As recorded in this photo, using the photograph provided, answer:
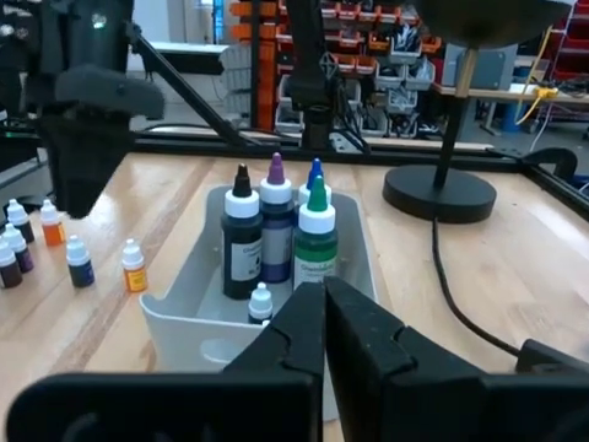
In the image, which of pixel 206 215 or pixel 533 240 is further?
pixel 533 240

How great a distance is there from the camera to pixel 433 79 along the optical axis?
215.4cm

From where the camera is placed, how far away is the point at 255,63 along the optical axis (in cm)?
237.3

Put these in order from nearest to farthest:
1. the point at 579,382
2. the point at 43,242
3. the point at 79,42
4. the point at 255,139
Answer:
the point at 579,382
the point at 79,42
the point at 43,242
the point at 255,139

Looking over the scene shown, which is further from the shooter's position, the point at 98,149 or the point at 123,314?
the point at 123,314

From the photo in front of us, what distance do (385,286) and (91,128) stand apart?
28.5 centimetres

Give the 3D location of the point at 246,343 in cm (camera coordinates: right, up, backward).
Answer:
(-2.6, -6.5, -21.1)

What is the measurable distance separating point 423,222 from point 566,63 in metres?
3.92

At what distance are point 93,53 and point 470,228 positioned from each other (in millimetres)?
446

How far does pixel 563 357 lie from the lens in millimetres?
278

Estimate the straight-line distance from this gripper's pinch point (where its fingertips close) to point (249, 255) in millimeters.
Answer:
228

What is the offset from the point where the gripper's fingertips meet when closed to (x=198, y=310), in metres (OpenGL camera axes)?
(-0.089, -0.056, -0.225)

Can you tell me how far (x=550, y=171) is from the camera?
69.5 cm

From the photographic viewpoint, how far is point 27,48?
0.24 metres

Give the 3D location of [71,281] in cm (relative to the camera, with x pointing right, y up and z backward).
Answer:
(-20.8, -5.7, -36.6)

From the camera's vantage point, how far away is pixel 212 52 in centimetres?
342.6

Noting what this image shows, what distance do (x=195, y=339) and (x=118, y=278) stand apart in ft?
0.65

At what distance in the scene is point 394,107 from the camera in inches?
85.80

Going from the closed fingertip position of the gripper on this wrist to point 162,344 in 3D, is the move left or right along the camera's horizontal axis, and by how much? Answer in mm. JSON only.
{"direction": "left", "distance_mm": 82}

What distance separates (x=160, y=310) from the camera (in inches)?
9.91

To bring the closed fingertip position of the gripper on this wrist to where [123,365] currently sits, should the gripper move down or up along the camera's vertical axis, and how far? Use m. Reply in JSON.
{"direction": "down", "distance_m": 0.085}

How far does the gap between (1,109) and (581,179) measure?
9.896 ft

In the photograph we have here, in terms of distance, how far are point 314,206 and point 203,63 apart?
3547mm

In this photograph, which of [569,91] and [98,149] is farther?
[569,91]

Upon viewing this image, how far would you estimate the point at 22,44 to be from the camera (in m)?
0.24

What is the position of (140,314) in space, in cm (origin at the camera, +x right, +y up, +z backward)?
(-13.0, -7.9, -33.2)

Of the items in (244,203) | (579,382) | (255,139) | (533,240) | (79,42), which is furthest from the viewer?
(255,139)
